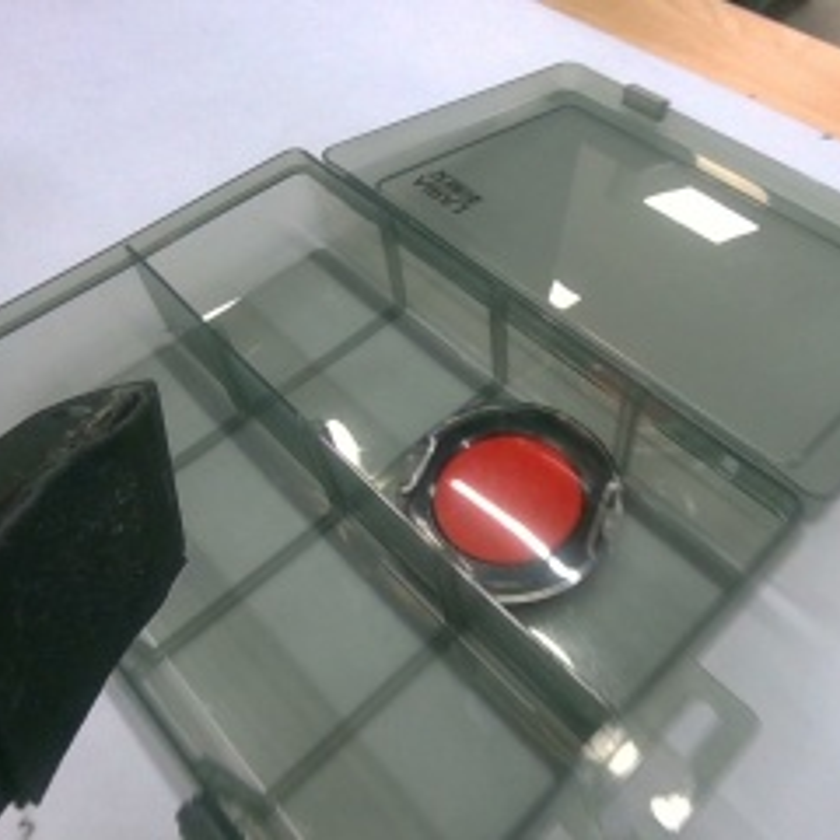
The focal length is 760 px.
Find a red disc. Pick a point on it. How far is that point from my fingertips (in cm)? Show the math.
Where the fingertips would meet: at (559, 464), depth ≈ 11.2 cm
Red disc: at (509, 488), depth ≈ 21.1 cm
Ahead = object depth - fingertip depth = 21.1 - 11.2 = 9.9 cm
Right of the fingertips ≈ -0.6 cm
Down from the fingertips ≈ 1.3 cm
Straight-line distance = √(ahead² + right² + down²) = √(9.9² + (-0.6)² + 1.3²) = 10.0 cm
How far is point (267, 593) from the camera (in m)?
0.203
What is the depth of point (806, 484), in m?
0.217
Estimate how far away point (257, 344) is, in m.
0.258
